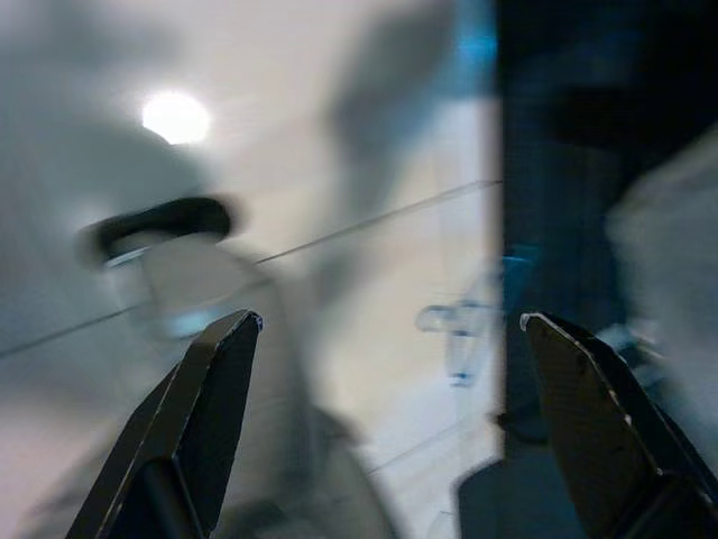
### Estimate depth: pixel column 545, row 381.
4.0 inches

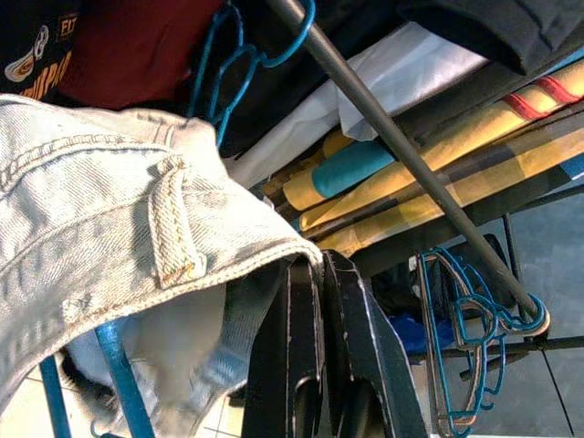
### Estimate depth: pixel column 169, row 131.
7.9 inches

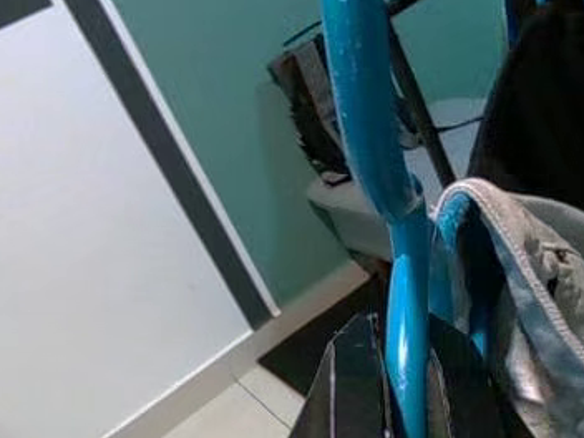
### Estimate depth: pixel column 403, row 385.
3.2 inches

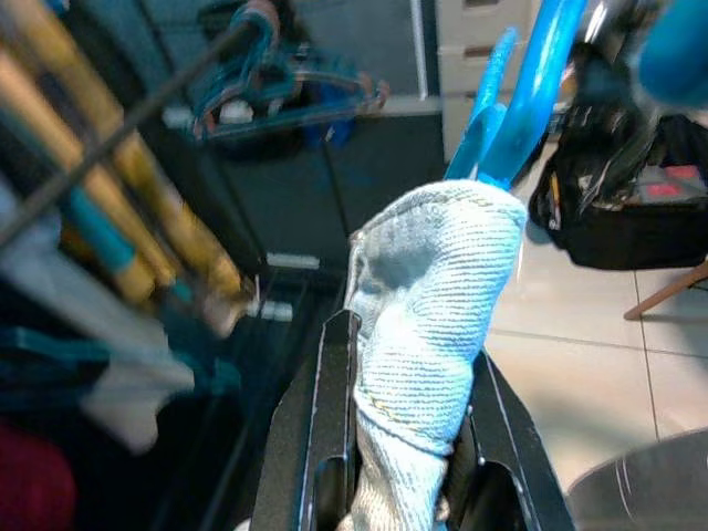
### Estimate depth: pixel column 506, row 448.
2.6 inches

